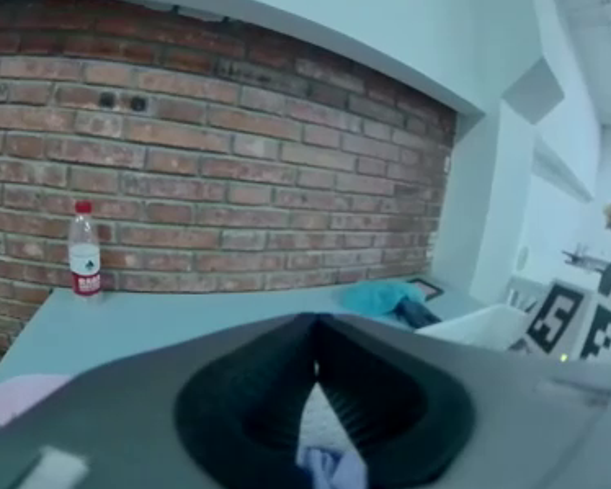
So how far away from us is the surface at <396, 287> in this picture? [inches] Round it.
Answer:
28 inches
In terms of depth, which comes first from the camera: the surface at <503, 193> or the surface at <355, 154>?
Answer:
the surface at <355, 154>
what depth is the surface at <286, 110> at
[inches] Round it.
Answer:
22 inches
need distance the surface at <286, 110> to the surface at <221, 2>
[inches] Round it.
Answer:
12 inches
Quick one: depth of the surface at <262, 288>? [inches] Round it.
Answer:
27 inches
